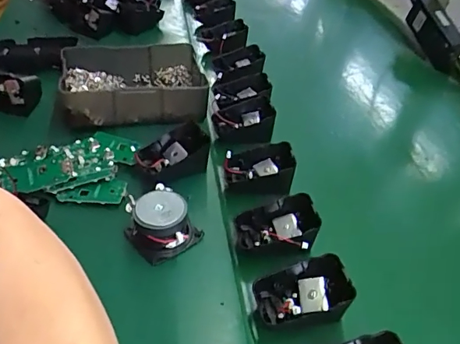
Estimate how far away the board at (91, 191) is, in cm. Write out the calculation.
Endpoints: (56, 194), (126, 193)
Real size ≈ 6.6 cm
Size in pixels = √((126 − 56)² + (194 − 193)²) = 70 px
Focal length ≈ 450 px
Distance = focal length × real size ÷ size in pixels = 450 × 6.6 ÷ 70 = 42.4 cm
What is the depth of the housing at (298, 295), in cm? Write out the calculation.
Endpoints: (255, 313), (354, 287)
Real size ≈ 7.7 cm
Size in pixels = √((354 − 255)² + (313 − 287)²) = 102 px
Distance = focal length × real size ÷ size in pixels = 450 × 7.7 ÷ 102 = 34.0 cm
